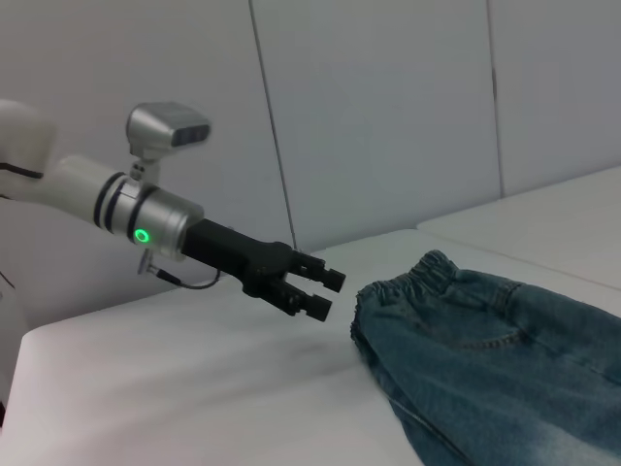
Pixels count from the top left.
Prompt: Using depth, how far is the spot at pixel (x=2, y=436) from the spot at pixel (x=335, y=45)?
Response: 63.0 cm

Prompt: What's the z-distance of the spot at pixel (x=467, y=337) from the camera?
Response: 53.9 cm

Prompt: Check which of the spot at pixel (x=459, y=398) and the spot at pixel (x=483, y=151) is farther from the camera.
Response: The spot at pixel (x=483, y=151)

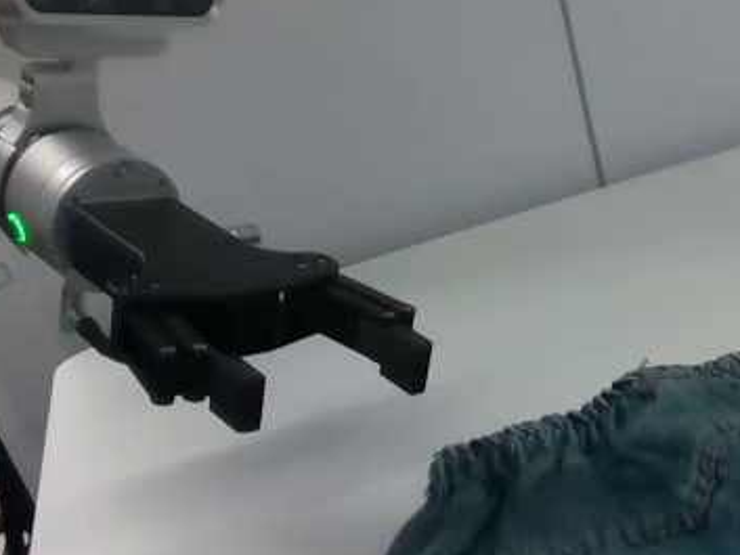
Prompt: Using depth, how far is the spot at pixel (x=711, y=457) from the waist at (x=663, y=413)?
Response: 4.0 cm

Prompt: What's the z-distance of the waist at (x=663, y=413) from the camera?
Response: 51.0 cm

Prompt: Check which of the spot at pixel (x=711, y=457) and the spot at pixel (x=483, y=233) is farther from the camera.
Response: The spot at pixel (x=483, y=233)

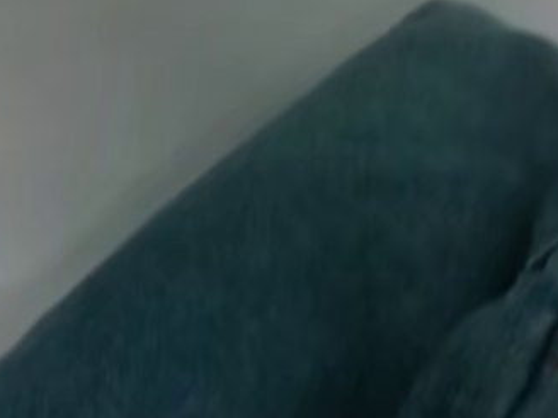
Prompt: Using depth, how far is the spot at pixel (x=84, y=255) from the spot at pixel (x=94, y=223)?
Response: 0.9 cm

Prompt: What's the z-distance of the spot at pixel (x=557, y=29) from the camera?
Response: 31.3 cm

